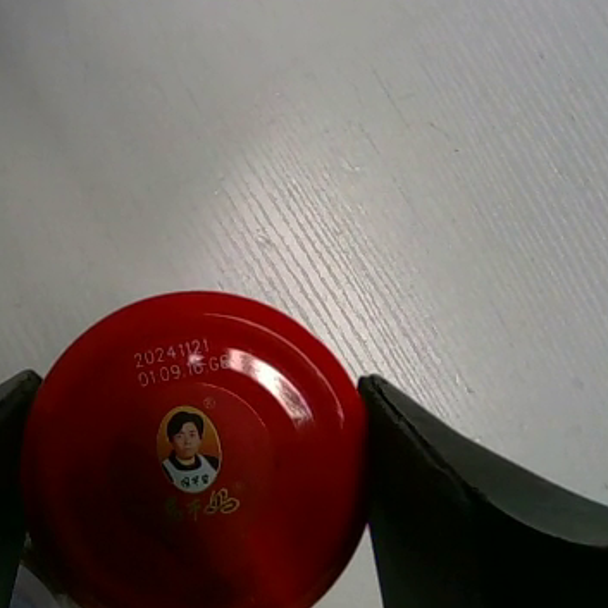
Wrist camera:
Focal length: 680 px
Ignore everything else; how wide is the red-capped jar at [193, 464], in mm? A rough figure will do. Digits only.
63
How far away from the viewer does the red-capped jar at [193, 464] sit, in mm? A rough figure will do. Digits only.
118
